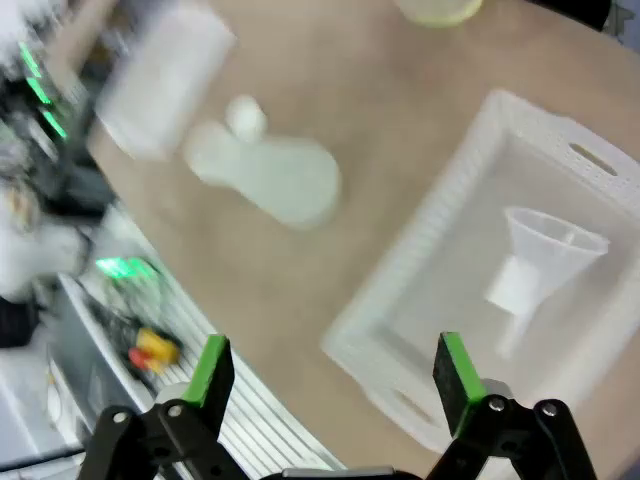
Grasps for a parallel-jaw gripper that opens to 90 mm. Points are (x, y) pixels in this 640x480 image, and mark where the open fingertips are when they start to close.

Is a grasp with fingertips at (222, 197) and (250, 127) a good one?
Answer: Yes

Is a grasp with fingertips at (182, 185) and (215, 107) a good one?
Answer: No

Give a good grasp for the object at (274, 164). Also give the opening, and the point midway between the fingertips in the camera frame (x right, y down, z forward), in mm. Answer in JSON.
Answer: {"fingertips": [[223, 133], [231, 198]], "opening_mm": 67, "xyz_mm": [-88, -73, 322]}

